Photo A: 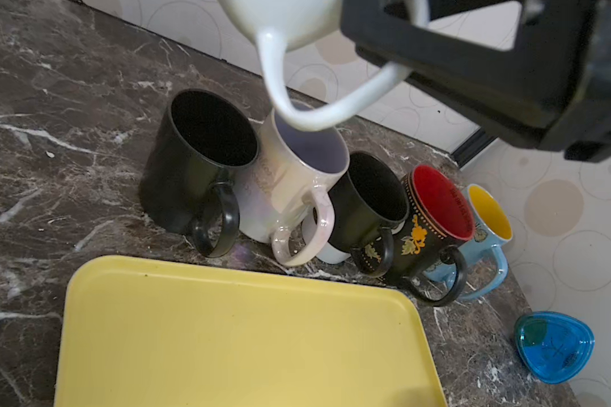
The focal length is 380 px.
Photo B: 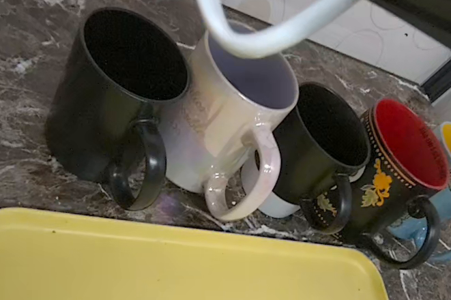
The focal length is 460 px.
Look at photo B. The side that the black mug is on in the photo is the left.
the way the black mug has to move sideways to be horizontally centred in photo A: right.
